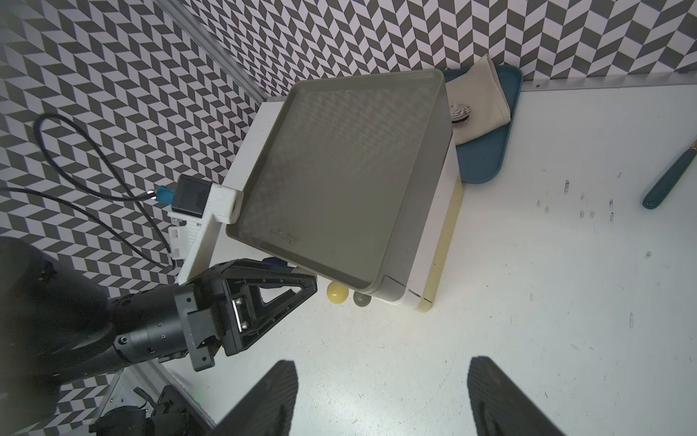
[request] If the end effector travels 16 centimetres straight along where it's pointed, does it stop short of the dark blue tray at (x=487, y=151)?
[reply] Yes
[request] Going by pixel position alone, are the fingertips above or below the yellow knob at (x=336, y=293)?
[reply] Below
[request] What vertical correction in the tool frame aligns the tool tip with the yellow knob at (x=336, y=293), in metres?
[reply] Down: 0.121 metres
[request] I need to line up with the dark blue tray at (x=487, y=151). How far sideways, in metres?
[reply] Right: 0.197 metres
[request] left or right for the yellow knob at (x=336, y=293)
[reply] Left
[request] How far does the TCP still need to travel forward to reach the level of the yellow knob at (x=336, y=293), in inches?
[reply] Approx. 7.1 inches
